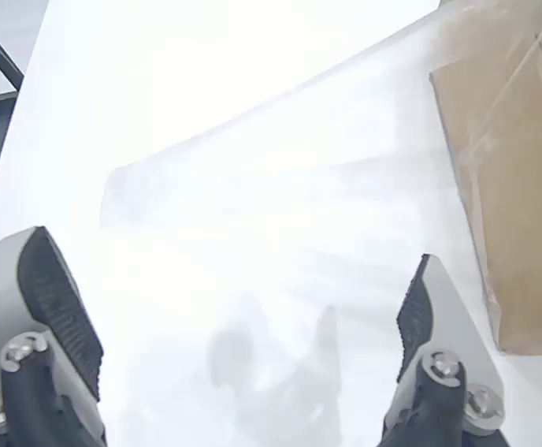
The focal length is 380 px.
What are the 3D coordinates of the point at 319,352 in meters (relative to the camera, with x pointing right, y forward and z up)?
(0.029, 0.223, -0.076)

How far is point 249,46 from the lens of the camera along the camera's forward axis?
13.40 inches

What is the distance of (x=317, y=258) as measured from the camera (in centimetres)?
24.9

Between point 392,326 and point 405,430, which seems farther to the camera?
point 392,326

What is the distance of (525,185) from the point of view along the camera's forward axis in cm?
19.7

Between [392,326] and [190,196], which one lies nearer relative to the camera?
[392,326]

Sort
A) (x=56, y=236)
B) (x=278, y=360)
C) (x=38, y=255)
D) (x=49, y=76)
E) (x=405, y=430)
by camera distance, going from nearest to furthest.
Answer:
1. (x=405, y=430)
2. (x=38, y=255)
3. (x=278, y=360)
4. (x=56, y=236)
5. (x=49, y=76)

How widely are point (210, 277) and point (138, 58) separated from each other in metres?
0.228

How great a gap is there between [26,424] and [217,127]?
0.264 m

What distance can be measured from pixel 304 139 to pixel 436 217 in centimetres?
10.7

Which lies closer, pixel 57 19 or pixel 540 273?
pixel 540 273

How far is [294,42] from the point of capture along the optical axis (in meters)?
0.340

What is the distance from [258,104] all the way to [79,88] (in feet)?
0.547

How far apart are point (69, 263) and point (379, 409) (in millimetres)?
220

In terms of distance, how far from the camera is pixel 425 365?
0.275 ft

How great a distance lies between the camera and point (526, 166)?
196mm

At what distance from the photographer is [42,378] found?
71 mm

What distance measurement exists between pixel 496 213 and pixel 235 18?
11.05 inches

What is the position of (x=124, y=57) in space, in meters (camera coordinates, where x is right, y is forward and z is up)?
(-0.137, 0.343, 0.155)

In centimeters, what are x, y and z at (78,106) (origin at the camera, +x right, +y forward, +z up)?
(-16.9, 31.9, 10.4)

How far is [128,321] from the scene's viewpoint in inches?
9.19

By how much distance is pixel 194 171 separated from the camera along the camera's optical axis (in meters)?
0.284

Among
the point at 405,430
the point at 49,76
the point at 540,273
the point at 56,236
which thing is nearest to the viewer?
the point at 405,430
